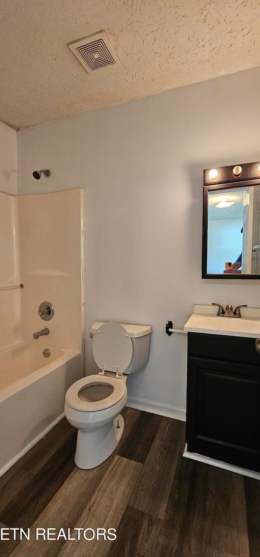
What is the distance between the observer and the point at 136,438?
168 centimetres

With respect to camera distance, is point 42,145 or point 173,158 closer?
point 173,158

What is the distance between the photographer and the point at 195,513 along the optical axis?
1.19m

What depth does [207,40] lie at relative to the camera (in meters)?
1.35

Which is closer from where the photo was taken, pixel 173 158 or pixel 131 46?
pixel 131 46

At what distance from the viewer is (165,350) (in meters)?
1.89

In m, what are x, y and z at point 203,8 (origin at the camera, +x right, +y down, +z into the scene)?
(0.35, -1.29, 1.19)

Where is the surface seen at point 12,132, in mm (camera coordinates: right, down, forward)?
(-1075, -1341, 2280)

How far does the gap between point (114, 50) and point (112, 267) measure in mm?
1345

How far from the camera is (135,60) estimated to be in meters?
1.49

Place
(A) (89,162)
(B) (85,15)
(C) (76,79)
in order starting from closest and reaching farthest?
(B) (85,15), (C) (76,79), (A) (89,162)

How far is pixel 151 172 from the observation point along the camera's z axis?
6.05 ft

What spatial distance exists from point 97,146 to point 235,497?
2428mm

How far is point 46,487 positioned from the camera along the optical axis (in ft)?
4.33

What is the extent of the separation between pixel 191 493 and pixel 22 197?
2478 mm

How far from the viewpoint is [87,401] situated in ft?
5.27

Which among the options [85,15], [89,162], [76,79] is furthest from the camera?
[89,162]

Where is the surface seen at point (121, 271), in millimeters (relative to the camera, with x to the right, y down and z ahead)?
(-64, -58, 1980)

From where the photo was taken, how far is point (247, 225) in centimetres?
159

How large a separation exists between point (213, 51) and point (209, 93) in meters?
0.25

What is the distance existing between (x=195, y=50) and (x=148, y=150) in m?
0.60

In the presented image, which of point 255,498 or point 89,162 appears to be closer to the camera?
point 255,498

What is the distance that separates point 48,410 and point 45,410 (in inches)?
1.3
